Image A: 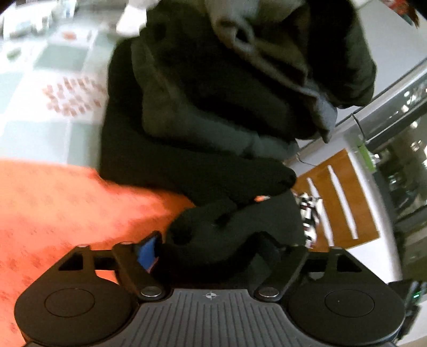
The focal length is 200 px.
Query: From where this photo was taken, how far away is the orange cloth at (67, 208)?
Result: Around 15.3 centimeters.
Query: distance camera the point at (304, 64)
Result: Around 10.6 centimeters.
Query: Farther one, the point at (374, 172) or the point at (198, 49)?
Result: The point at (374, 172).
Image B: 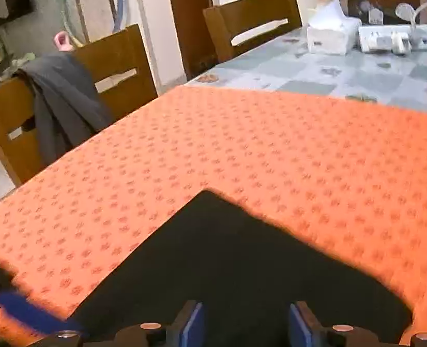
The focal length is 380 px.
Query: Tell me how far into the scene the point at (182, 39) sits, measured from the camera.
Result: Around 324.1 centimeters.
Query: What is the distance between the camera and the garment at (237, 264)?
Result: Around 25.5 centimeters.
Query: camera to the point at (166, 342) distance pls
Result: Around 9.5 centimeters.
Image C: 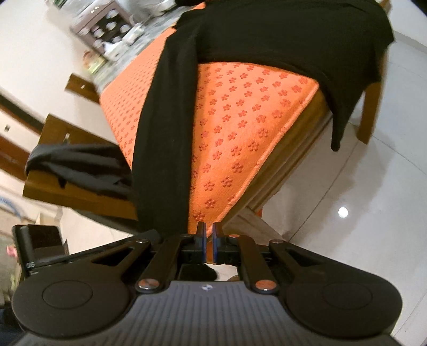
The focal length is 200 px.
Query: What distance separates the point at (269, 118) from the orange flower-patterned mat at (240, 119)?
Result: Around 3.3 centimeters.
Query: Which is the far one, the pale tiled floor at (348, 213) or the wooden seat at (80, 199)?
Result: The pale tiled floor.
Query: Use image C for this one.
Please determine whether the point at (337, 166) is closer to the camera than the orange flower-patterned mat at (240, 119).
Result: No.
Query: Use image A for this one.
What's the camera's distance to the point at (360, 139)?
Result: Around 104.3 centimeters.
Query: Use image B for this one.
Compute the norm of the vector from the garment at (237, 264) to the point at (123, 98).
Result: Around 71.4 centimeters.
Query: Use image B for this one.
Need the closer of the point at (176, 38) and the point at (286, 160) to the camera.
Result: The point at (286, 160).
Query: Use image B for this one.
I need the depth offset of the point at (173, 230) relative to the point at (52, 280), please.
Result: Around -6.1 centimeters.
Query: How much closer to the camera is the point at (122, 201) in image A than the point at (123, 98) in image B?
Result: 69.8 centimeters.
